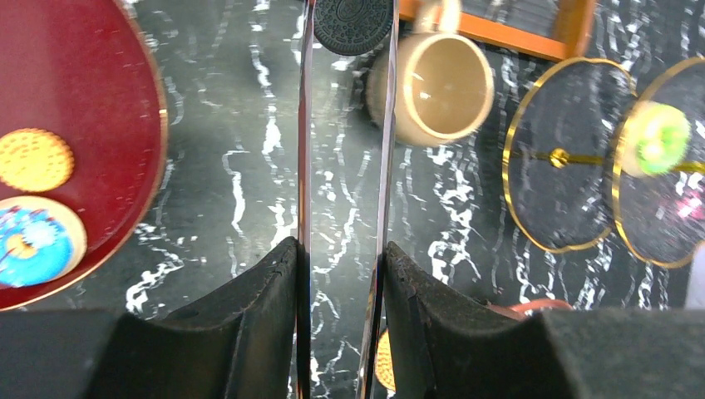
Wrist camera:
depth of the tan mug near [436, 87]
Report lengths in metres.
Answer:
0.343 m
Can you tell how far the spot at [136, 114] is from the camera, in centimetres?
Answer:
29.7 cm
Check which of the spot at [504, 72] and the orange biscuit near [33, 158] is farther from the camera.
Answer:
the spot at [504, 72]
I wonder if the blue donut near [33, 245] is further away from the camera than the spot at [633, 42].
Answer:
no
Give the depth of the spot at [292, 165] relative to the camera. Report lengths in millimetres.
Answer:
354 mm
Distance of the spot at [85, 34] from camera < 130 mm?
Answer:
no
